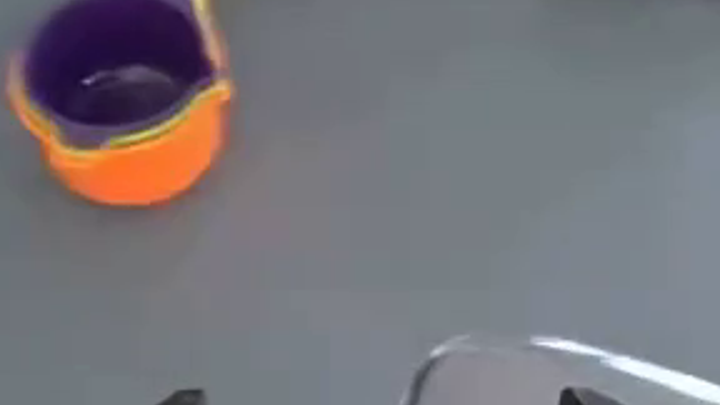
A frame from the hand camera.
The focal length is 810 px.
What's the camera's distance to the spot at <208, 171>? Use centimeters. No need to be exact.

38 cm

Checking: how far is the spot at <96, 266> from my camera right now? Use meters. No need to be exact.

0.35 m

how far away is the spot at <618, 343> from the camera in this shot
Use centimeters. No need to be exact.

35 cm

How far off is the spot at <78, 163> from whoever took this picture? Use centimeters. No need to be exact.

33 cm

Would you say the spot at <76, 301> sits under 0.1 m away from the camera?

no

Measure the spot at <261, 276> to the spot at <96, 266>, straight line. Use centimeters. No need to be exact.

7 cm

